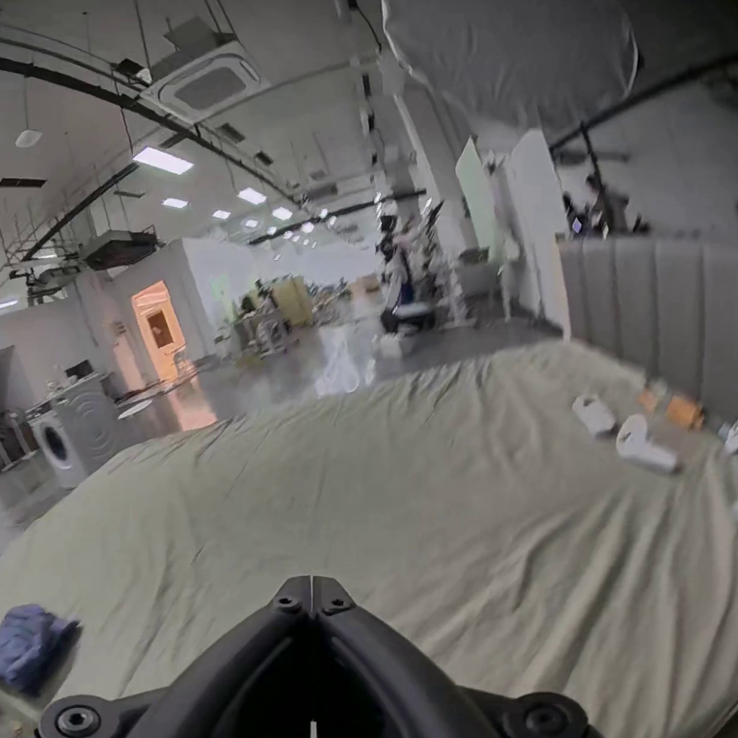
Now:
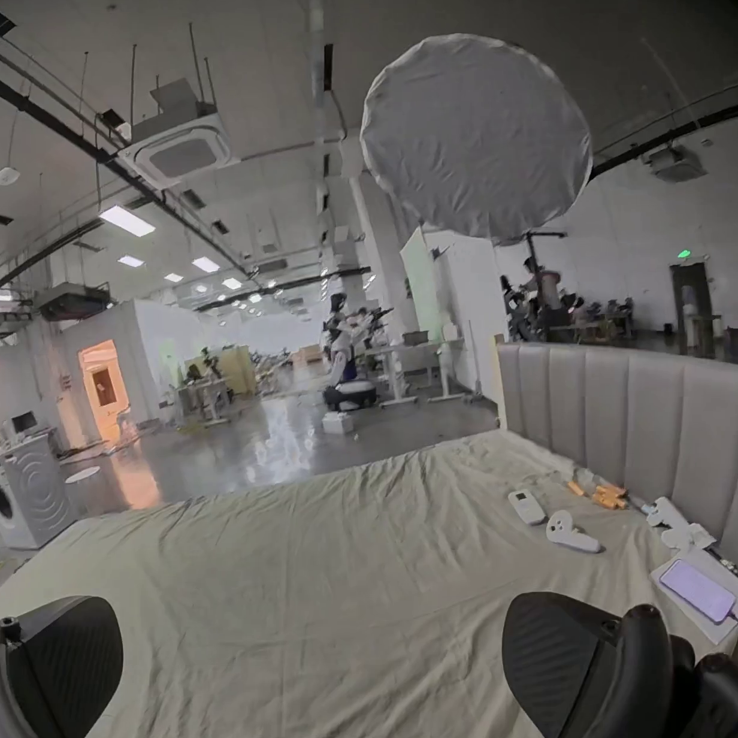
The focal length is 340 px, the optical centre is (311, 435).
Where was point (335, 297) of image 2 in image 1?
[387, 217]
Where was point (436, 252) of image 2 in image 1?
[492, 166]
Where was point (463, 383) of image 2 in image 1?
[526, 306]
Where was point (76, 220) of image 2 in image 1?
[111, 169]
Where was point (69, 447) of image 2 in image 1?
[127, 390]
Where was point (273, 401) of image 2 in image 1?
[330, 329]
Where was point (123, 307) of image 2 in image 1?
[171, 247]
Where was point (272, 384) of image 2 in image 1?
[330, 313]
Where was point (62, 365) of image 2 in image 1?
[115, 312]
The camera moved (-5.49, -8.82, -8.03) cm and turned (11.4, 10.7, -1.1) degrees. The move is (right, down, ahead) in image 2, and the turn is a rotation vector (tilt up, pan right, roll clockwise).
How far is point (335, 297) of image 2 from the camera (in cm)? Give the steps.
Match in image 1: (387, 217)
Lens distortion: too large to triangulate
Depth ≈ 447.7 cm
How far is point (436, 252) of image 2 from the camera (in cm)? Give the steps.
Match in image 1: (492, 166)
Lens distortion: too large to triangulate
Depth ≈ 384.7 cm
